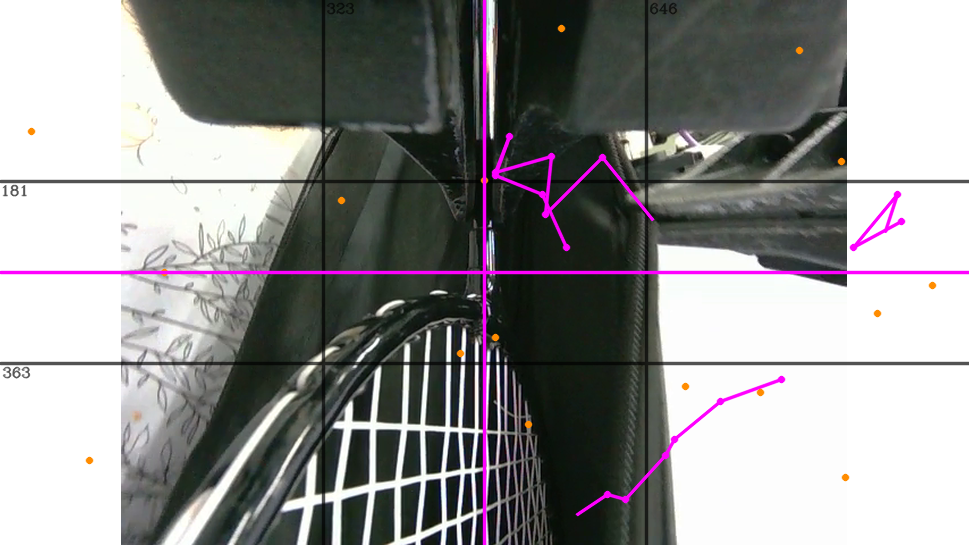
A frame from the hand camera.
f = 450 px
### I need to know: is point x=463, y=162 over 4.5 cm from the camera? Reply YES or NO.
YES

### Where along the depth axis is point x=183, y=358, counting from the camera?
12.6 cm

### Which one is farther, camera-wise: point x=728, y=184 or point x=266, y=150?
point x=266, y=150

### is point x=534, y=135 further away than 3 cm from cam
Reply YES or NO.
YES

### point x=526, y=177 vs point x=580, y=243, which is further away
point x=580, y=243

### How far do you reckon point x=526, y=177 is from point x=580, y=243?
4.5 cm

